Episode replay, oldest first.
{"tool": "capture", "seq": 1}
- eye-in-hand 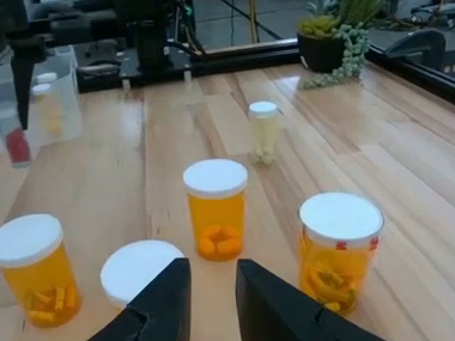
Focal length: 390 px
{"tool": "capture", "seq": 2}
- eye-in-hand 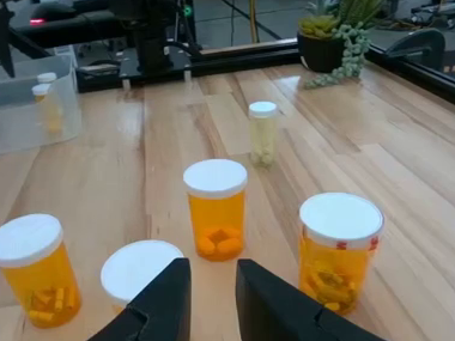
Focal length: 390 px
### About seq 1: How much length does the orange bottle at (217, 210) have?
3.0 inches

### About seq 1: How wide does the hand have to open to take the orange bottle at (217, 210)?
1.6 inches

